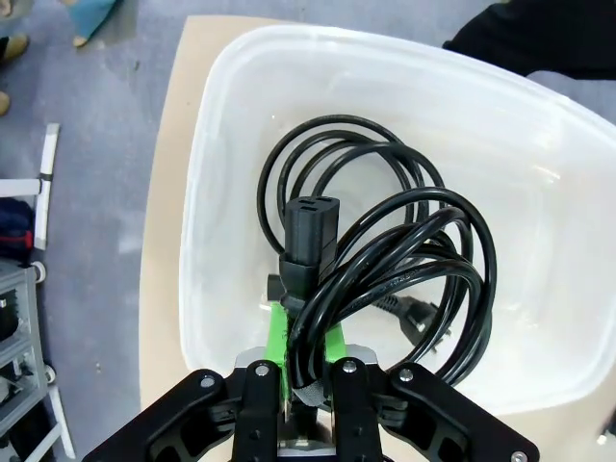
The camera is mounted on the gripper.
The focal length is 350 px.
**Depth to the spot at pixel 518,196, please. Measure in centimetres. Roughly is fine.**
28 centimetres or so.

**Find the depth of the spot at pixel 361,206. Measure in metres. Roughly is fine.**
I'd estimate 0.28 metres.

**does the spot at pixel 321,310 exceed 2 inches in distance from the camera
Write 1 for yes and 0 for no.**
1

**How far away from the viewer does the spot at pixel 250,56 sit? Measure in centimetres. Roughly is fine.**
Depth: 17 centimetres.

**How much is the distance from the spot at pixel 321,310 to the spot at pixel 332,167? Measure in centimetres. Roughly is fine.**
Roughly 14 centimetres in a straight line.

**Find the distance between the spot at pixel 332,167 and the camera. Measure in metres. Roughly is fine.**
Approximately 0.24 metres.

